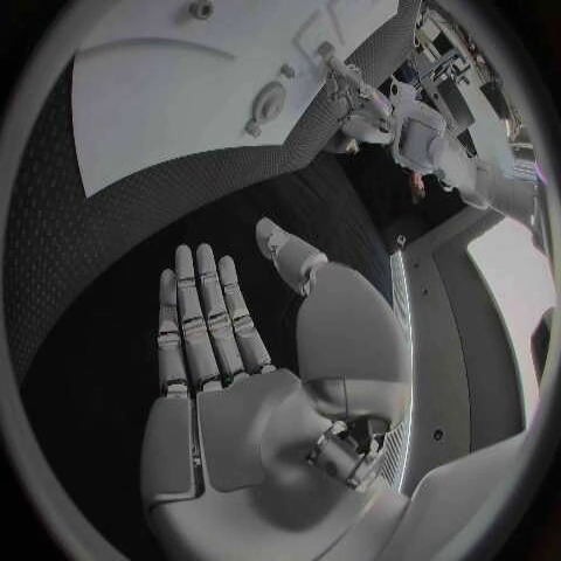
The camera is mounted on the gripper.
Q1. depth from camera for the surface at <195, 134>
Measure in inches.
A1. The camera is 5.8 in from the surface at <195, 134>.

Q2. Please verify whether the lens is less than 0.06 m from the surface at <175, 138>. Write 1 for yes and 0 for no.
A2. 0

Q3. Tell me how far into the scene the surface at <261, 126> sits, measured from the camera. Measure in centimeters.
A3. Roughly 23.4 cm.

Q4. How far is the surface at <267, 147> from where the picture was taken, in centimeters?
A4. About 32.0 cm from the camera.

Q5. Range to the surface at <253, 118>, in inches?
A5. 7.8 in from the camera.

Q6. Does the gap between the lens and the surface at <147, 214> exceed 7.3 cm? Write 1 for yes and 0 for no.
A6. 1

